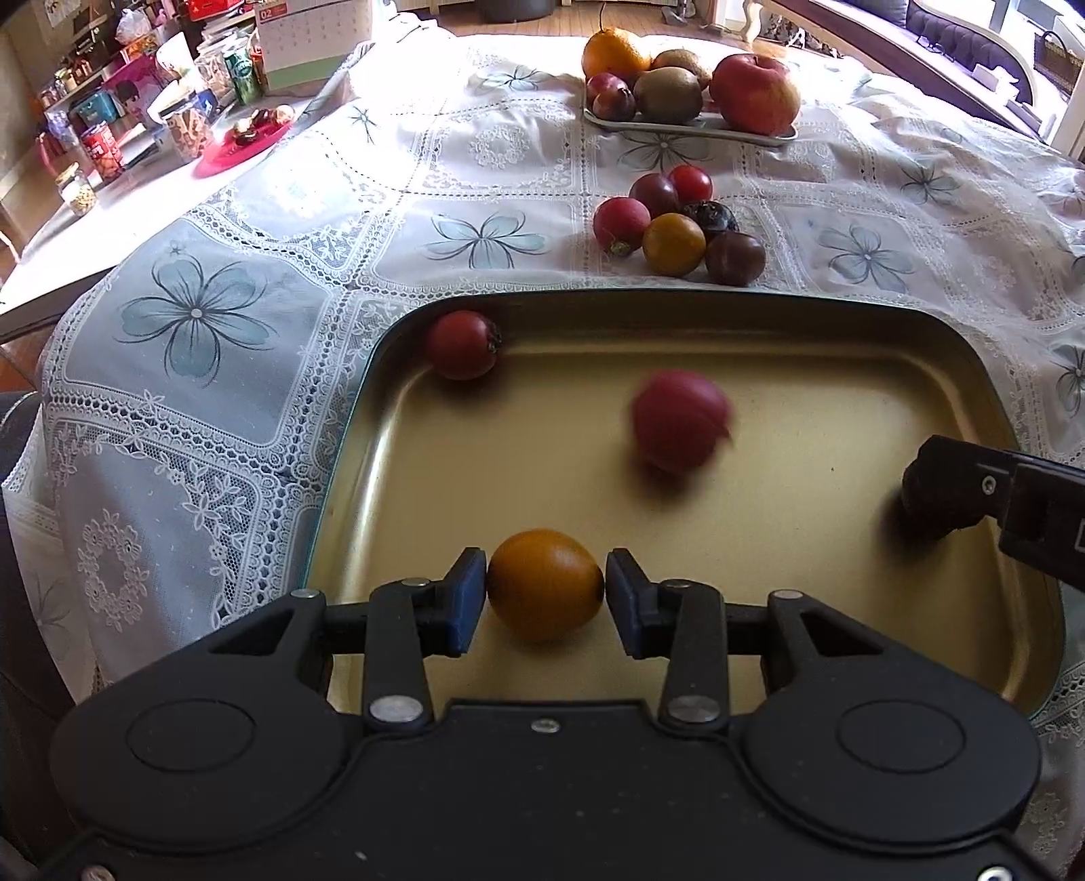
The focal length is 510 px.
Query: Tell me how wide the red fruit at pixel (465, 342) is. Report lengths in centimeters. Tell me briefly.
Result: Close to 3 centimetres.
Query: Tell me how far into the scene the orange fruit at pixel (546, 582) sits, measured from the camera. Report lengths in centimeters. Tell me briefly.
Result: About 14 centimetres.
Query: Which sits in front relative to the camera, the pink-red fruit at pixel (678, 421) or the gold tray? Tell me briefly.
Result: The pink-red fruit, by the look of it.
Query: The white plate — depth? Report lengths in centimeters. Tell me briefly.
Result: Depth: 37 centimetres.
